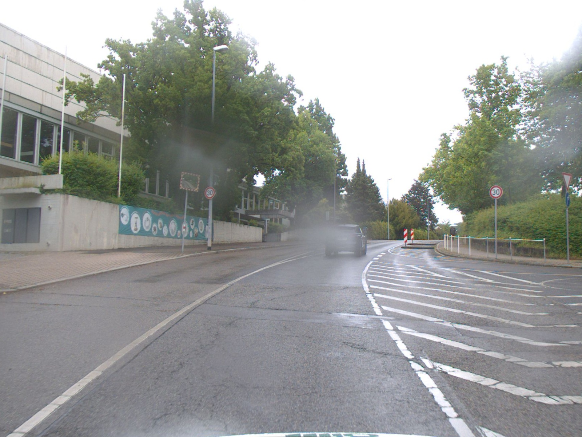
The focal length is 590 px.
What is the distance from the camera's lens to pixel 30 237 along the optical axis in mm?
26365

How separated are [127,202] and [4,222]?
19.6 feet

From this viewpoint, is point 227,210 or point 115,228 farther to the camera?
point 227,210

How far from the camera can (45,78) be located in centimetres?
4512

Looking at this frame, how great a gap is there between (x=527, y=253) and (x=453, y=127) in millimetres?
45964

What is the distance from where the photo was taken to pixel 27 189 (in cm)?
2598

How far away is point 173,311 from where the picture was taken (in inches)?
392

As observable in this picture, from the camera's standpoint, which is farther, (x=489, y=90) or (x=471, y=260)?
(x=489, y=90)

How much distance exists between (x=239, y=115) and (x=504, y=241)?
16139mm

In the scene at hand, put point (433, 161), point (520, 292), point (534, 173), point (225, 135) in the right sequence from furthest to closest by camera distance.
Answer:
point (433, 161)
point (534, 173)
point (225, 135)
point (520, 292)

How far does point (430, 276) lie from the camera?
1721cm

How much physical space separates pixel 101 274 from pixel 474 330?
39.1 ft

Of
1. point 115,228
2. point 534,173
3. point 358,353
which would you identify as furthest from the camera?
point 534,173

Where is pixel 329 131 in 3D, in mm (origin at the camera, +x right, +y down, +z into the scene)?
(4508, -9755, 68770)

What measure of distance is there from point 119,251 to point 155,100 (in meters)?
11.9

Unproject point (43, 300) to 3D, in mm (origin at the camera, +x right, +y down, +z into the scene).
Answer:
(-4657, 1468, 11142)

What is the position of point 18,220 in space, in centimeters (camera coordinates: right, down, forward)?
(-1247, 8, 2707)

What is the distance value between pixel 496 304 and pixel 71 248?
20.9 m

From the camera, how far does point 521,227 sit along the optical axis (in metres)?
30.8

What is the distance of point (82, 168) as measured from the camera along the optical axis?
89.8 feet

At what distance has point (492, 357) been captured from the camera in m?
6.52

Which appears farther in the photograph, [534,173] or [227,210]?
[227,210]

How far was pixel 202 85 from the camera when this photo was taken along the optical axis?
3337 cm
